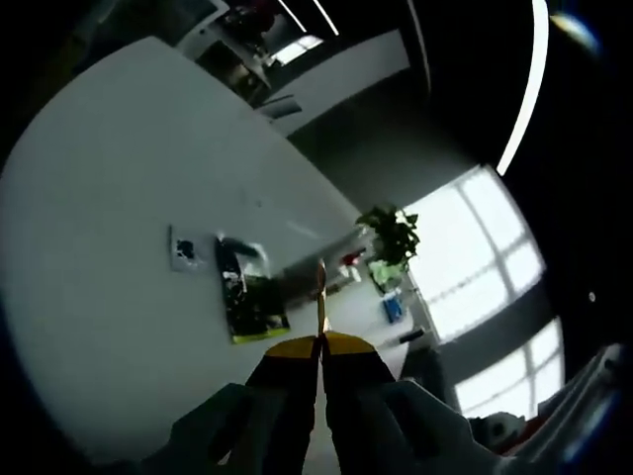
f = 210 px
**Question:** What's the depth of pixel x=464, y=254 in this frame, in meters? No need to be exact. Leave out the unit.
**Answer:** 2.1

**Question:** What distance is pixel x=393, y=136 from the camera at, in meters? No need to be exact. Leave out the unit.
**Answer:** 2.7

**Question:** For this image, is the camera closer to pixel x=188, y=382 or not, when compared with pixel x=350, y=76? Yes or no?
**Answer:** Yes.

